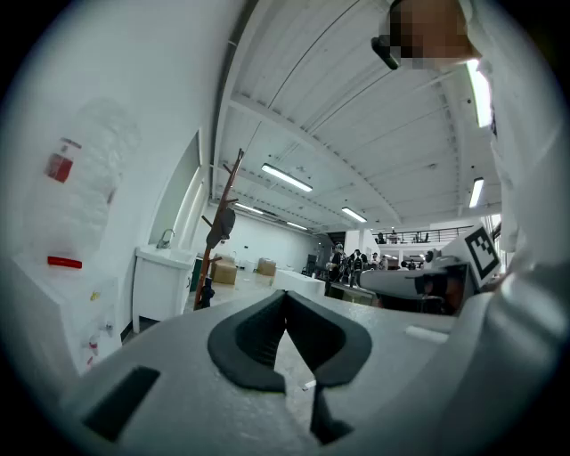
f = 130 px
> Give the pixel coordinates of a stand. It may not be in the frame, in which case answer "None".
[205, 263]
> Estimate the distance between the camera and the spot at [276, 112].
around 1.60 metres
> Distance of the spot at [346, 187] relative to the spot at [221, 261]?
around 3.81 metres
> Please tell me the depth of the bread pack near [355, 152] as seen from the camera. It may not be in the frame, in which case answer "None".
None
